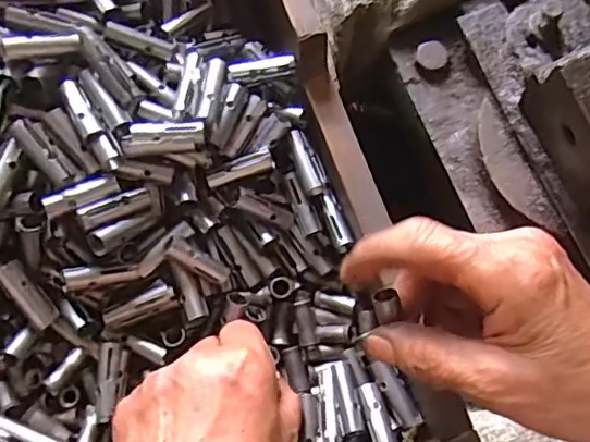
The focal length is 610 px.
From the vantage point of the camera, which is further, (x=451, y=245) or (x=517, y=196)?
(x=517, y=196)

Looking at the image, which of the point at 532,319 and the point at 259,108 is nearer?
the point at 532,319

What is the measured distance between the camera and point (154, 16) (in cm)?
36.4

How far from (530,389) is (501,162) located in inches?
5.93

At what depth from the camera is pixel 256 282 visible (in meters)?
0.346

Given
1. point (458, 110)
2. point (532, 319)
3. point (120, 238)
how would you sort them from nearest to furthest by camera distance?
point (532, 319)
point (120, 238)
point (458, 110)

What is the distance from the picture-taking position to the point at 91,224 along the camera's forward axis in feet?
1.021

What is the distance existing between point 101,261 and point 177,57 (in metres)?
0.121

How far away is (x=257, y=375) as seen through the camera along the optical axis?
27.5 cm

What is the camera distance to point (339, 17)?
1.264 ft

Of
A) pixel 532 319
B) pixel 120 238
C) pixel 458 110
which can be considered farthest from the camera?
pixel 458 110

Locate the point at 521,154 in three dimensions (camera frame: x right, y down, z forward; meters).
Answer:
(0.127, -0.037, 0.338)

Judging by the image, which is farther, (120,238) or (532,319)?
(120,238)

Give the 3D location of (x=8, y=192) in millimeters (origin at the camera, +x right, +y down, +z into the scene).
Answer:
(-143, -14, 313)

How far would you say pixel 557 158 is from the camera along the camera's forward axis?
0.319 metres

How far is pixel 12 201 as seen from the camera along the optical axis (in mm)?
315

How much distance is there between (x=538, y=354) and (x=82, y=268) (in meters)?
0.222

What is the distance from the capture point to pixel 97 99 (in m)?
0.323

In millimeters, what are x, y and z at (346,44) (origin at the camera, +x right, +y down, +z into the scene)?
(33, -114, 393)

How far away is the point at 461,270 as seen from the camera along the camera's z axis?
0.231m

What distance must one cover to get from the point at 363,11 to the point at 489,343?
0.730 feet

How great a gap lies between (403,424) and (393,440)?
0.036ft

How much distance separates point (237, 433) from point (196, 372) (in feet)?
0.108
